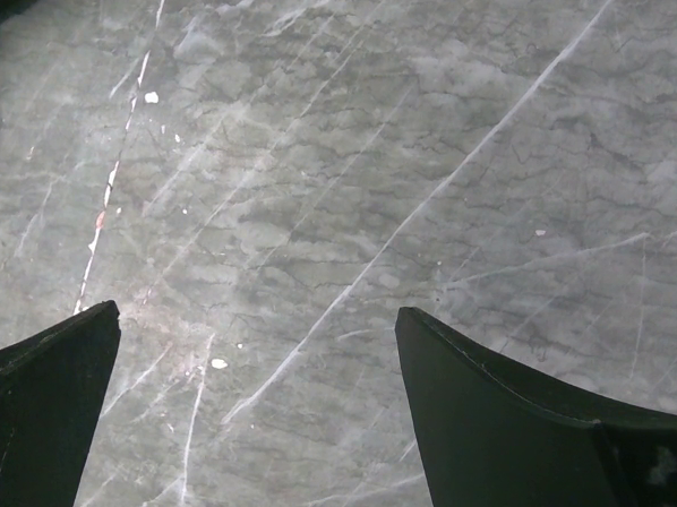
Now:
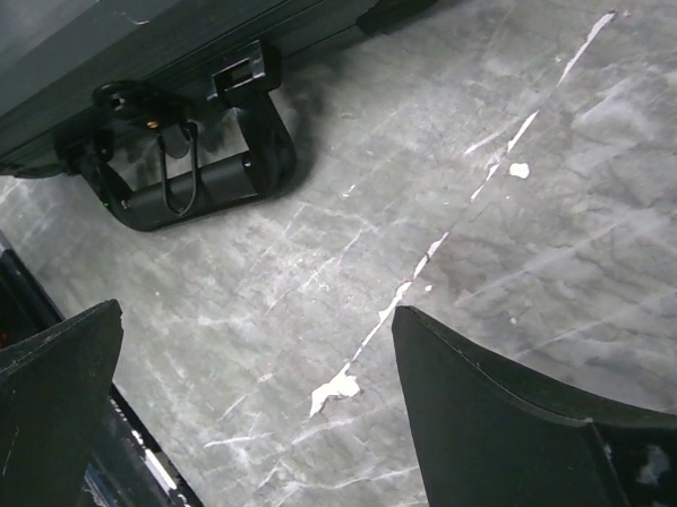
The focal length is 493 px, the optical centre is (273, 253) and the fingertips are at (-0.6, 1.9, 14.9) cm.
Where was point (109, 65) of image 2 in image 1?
out of view
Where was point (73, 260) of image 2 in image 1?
out of view
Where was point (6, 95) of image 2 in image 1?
out of view
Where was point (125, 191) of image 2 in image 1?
out of view
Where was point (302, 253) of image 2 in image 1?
[8, 221]
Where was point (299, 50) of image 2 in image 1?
out of view
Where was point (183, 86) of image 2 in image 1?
out of view
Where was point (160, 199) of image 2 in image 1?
out of view
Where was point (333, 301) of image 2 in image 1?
[48, 253]
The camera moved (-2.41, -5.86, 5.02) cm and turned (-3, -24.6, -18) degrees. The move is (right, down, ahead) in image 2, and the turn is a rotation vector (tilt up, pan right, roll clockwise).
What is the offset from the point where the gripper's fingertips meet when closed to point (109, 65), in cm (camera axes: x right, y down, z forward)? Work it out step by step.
In image 1: out of view, so can't triangulate
Depth ~ 21.2 cm
Right of the camera = (x - centre x) * depth / focal length = (109 - 273) * 21.2 / 493 = -7.1 cm
Down from the camera = (y - centre y) * depth / focal length = (65 - 253) * 21.2 / 493 = -8.1 cm
Offset = (right, down, depth) - fingertips = (-7.1, -8.1, 21.2) - (-0.6, 1.9, 14.9) = (-6.5, -10.0, 6.3) cm
If I closed now, would that point be between the fingertips? no
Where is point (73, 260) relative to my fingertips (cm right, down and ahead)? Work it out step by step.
In image 1: out of view, so can't triangulate
Depth ~ 36.7 cm
Right of the camera = (x - centre x) * depth / focal length = (73 - 273) * 36.7 / 493 = -14.9 cm
Down from the camera = (y - centre y) * depth / focal length = (260 - 253) * 36.7 / 493 = 0.5 cm
Offset = (right, down, depth) - fingertips = (-14.9, 0.5, 36.7) - (-0.6, 1.9, 14.9) = (-14.3, -1.4, 21.8) cm
If I closed now, would that point be between the fingertips? no
